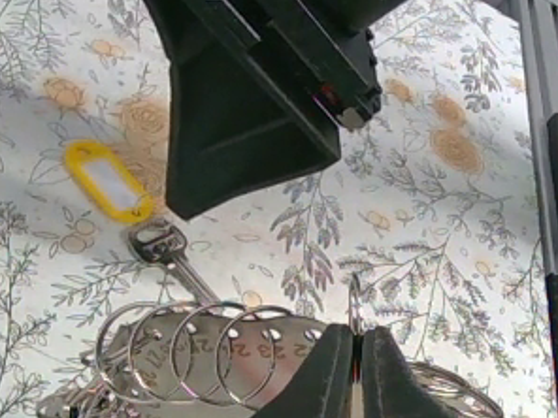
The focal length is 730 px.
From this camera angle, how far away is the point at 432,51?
0.540 metres

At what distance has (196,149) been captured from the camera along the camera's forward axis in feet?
0.902

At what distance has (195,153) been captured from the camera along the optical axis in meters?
0.276

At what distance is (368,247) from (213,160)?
0.125 m

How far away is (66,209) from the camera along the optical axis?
317mm

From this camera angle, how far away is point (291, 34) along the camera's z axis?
0.229 metres

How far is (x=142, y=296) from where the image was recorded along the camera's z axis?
30.3cm

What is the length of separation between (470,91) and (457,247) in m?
0.167

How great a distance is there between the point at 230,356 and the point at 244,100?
0.117 m

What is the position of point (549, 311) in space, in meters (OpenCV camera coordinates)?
(0.156, 0.059, 0.406)

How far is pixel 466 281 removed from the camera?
0.389 meters

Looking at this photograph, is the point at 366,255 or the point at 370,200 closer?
the point at 366,255

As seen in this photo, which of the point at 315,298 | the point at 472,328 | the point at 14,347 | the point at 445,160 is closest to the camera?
the point at 14,347

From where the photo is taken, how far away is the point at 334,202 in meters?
0.388

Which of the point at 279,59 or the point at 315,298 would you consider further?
the point at 315,298

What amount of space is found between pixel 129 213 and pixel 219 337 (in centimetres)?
17.0

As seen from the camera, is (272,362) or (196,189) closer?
(272,362)

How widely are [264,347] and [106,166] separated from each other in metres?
0.196

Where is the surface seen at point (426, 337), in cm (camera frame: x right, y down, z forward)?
(7.2, 6.3, 35.0)

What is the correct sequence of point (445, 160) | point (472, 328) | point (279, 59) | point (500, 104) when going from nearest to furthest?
point (279, 59) < point (472, 328) < point (445, 160) < point (500, 104)

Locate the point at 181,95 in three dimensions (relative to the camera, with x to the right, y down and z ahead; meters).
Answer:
(-0.032, -0.039, 0.259)

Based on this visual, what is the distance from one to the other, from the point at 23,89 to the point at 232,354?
23.0 centimetres

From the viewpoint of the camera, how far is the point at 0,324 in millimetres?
273
